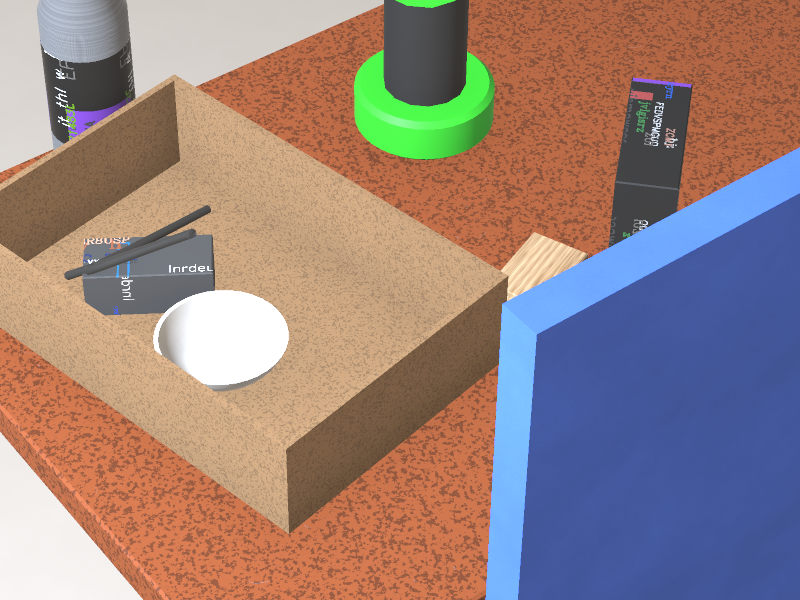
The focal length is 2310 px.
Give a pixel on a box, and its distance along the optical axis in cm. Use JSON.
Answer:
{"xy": [148, 276], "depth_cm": 149.5}

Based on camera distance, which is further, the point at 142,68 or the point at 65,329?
the point at 142,68

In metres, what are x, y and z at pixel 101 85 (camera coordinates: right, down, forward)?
(-0.200, -0.144, 1.547)

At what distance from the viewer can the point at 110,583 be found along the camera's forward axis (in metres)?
2.509

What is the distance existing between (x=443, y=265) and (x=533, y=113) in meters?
0.242

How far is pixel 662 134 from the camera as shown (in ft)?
4.552

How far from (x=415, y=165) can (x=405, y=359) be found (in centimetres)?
27.6

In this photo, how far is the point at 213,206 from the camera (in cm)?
159.7

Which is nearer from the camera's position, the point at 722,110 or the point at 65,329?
the point at 65,329

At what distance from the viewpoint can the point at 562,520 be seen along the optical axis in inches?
36.52

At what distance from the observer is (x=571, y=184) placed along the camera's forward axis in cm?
162.2

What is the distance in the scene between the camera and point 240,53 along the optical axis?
10.468 feet

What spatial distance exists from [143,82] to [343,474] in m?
1.812

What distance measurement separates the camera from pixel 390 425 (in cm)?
141.9

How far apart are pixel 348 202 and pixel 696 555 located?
0.550 meters

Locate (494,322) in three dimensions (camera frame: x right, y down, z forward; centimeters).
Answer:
(6.0, 1.4, 146.0)

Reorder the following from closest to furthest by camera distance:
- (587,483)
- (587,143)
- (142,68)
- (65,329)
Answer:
(587,483) < (65,329) < (587,143) < (142,68)

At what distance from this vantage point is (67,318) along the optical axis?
1.439 metres
